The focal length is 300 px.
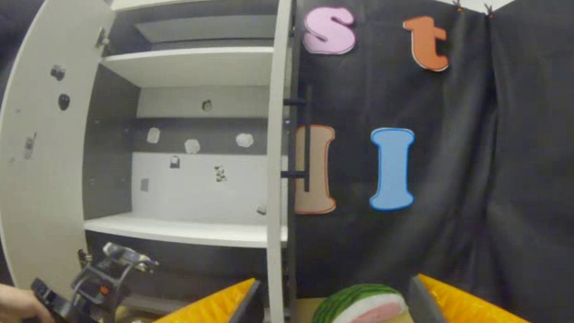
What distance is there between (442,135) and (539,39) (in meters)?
0.595

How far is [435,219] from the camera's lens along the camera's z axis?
0.929 meters

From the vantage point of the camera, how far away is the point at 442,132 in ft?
3.096

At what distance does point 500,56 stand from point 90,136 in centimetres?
143.2

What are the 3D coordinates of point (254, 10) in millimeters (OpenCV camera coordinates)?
(-97, -434, 663)

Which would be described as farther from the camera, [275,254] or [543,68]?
[543,68]

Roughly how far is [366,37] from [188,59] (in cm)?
64.1

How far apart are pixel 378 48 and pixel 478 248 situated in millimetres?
953

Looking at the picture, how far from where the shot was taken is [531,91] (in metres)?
0.757

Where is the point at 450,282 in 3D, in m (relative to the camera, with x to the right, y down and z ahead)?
(0.627, 0.555, 0.945)

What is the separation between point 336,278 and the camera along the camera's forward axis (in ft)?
3.071

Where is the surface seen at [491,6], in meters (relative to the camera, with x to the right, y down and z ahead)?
(0.934, -0.852, 0.967)

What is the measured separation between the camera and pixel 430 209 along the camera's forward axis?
3.048ft

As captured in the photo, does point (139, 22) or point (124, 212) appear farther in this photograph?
point (124, 212)

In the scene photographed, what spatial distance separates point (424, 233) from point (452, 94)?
0.594 meters

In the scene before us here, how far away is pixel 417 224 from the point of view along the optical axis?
3.060 ft

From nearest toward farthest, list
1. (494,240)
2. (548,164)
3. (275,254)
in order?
(275,254) < (548,164) < (494,240)

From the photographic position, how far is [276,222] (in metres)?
0.320

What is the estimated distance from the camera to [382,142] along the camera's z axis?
0.930m

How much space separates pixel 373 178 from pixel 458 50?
683 mm

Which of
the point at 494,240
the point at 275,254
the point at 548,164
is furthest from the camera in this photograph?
the point at 494,240

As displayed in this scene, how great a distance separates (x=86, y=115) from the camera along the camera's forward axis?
0.582 meters

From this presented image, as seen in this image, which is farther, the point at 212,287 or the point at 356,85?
the point at 356,85
